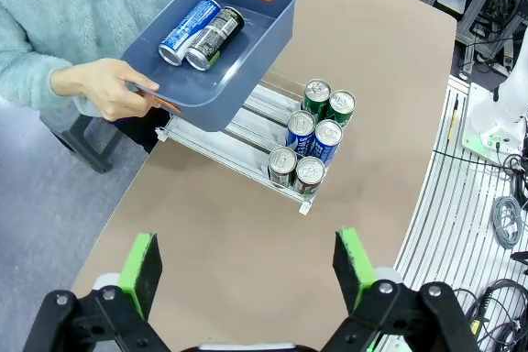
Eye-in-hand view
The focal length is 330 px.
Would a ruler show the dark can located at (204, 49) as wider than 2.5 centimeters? Yes
